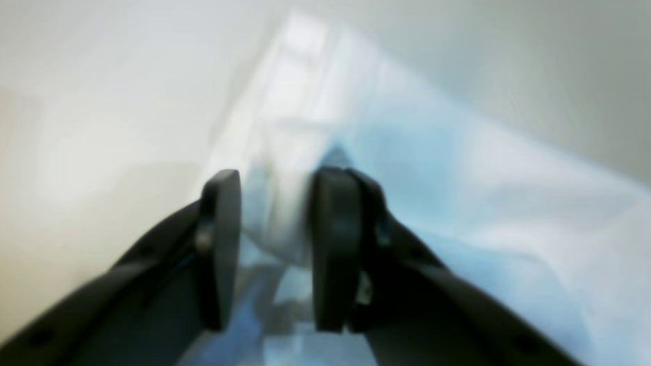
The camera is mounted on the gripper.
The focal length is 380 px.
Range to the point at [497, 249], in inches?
Roughly 5.8 in
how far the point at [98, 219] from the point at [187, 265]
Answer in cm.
Roughly 5.9 cm
